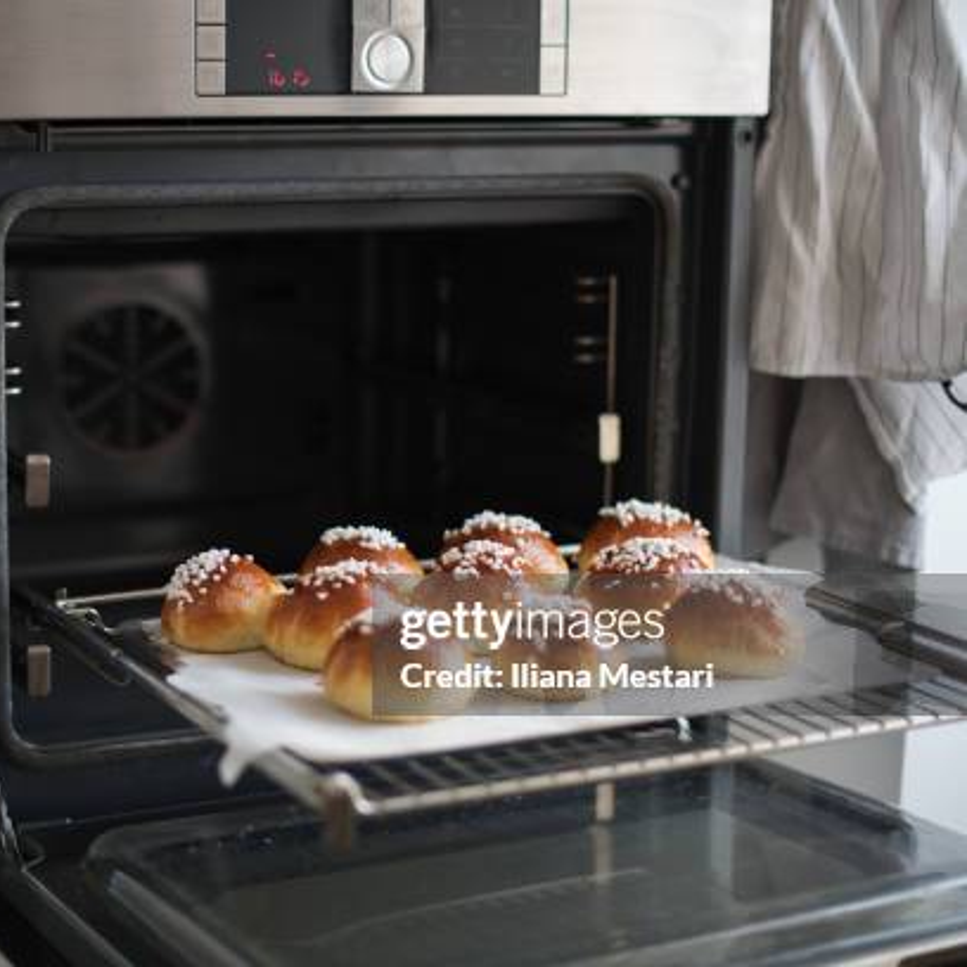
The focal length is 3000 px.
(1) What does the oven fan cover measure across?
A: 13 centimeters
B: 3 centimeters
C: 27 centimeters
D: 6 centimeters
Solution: A
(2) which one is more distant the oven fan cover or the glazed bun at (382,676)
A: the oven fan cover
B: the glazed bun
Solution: A
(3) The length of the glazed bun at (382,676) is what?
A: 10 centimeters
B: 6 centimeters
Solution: A
